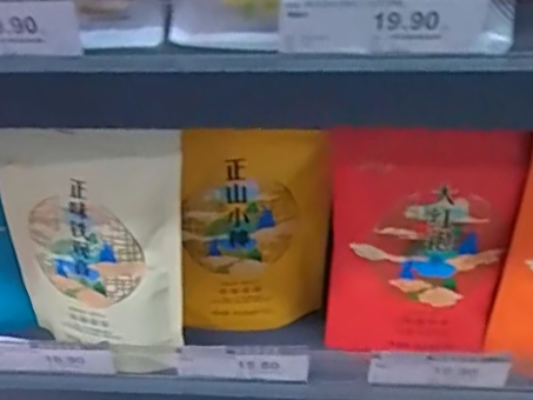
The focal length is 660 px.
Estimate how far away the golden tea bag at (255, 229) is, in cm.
50.6
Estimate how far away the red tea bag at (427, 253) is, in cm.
47.5
